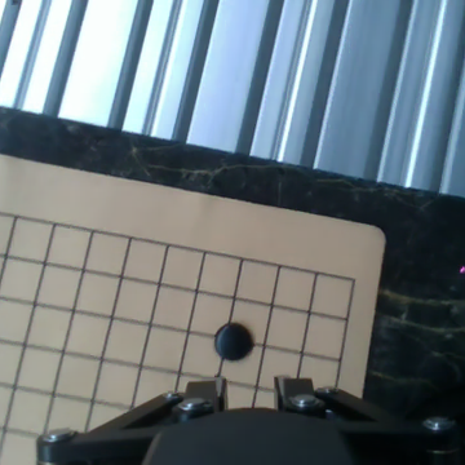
Q: Confirm or deny: the black stone at (234, 340) is wider than 0.4in. Reply YES or NO.
A: YES
Q: Camera-to-black stone at (234, 340) range? Answer in a sentence.
A: The camera sees the black stone at (234, 340) at a depth of 13.3in.
